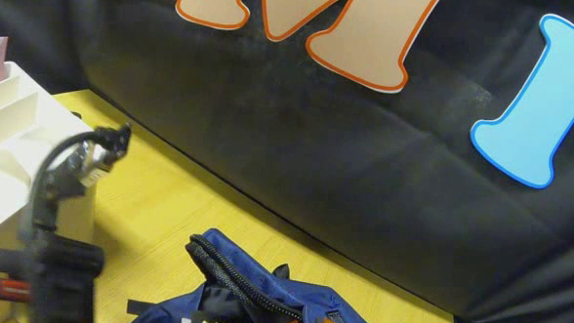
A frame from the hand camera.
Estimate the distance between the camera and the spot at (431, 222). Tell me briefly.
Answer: 418 mm from the camera.
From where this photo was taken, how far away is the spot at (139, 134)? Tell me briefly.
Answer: 657 mm, roughly.
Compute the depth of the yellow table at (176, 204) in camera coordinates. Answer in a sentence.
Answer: Its depth is about 515 mm.
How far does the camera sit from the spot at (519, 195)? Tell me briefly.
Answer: Maybe 339 mm.
